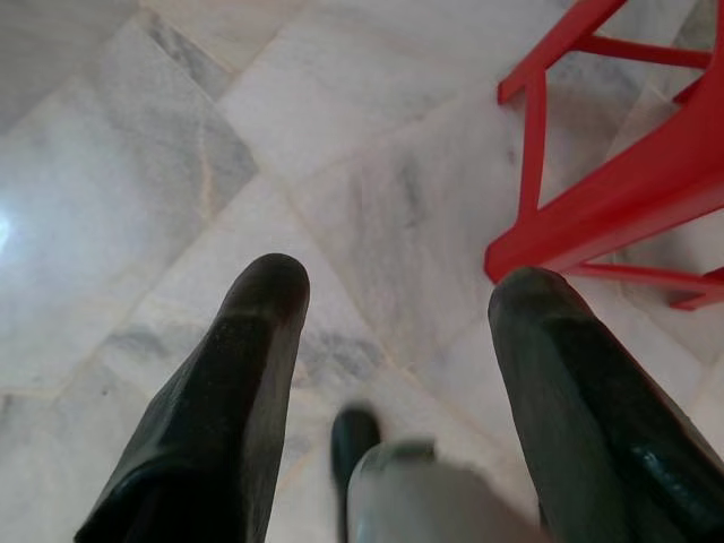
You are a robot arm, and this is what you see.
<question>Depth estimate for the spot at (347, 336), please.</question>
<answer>65.9 cm</answer>
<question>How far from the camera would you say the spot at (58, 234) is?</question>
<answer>67.6 cm</answer>
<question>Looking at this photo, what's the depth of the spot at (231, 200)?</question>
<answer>68.9 cm</answer>
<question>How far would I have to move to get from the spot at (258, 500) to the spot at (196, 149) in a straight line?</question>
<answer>71.2 cm</answer>
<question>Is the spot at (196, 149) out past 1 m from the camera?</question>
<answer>no</answer>
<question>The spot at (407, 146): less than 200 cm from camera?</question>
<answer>yes</answer>
